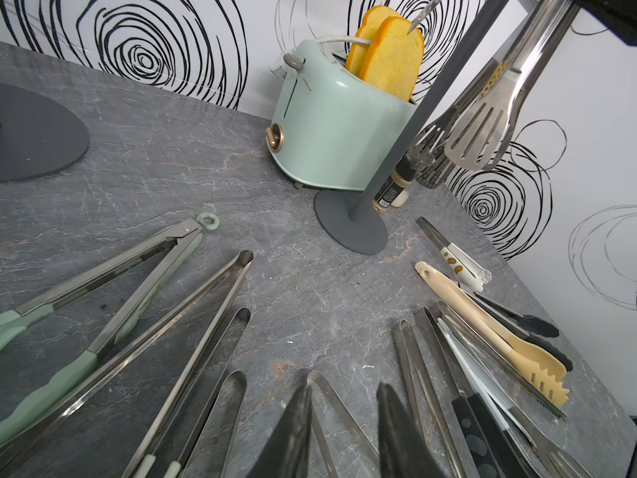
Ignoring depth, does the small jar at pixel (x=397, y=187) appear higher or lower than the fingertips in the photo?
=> Higher.
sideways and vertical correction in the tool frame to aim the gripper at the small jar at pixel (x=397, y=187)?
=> Right by 9.8cm, down by 4.5cm.
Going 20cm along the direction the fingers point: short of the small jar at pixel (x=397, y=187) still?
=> Yes.
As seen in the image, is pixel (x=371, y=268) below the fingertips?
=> No.
